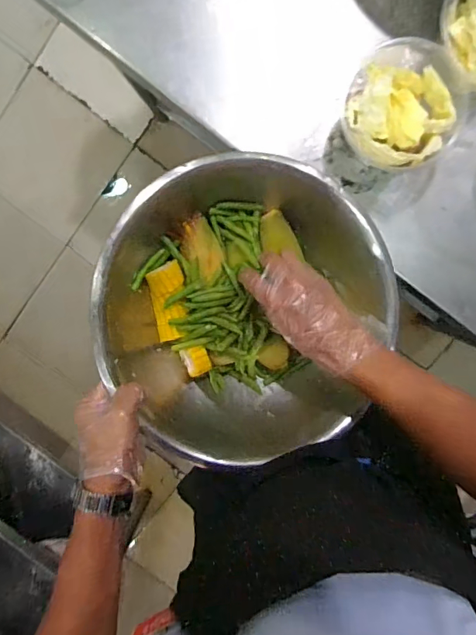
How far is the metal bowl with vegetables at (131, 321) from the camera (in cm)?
55.0
